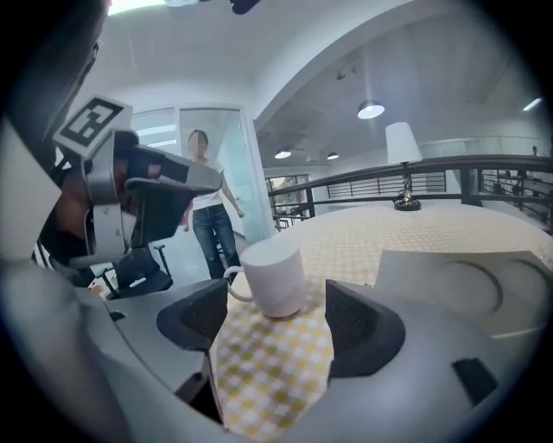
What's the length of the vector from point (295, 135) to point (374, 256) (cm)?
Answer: ~505.1 centimetres
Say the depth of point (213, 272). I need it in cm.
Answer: 114.5 centimetres.
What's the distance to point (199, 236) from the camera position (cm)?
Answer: Around 107.4 centimetres.
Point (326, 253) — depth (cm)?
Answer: It's about 29.8 centimetres away.
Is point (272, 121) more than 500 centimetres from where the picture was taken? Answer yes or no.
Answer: No
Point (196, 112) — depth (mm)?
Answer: Depth: 1235 millimetres.
